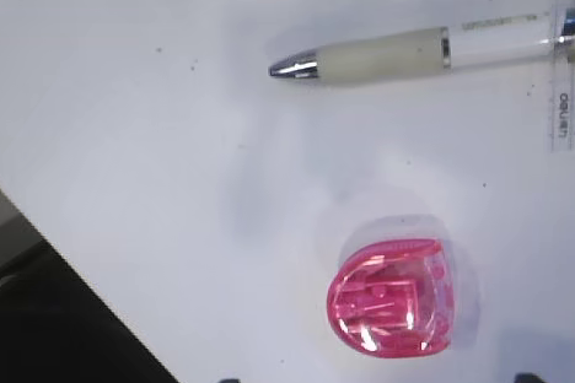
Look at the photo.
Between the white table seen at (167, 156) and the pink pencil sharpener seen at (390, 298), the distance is 90 millimeters.
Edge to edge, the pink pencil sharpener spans 40 millimeters.
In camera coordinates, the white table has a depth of 206 millimeters.
